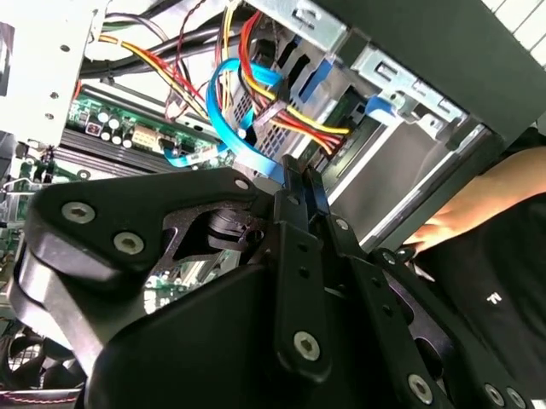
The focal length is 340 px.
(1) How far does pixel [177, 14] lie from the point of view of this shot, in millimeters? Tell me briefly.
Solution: From where the picture was taken, pixel [177, 14] is about 259 millimeters away.
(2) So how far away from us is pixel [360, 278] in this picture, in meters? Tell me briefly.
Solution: Pixel [360, 278] is at a depth of 0.093 meters.
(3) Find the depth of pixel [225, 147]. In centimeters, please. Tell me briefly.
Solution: From where the picture was taken, pixel [225, 147] is about 28.0 centimeters away.
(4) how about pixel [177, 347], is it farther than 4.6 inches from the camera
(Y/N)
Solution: N
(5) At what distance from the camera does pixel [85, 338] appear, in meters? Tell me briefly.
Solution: In this image, the depth of pixel [85, 338] is roughly 0.065 meters.
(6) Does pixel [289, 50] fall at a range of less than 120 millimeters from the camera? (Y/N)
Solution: N
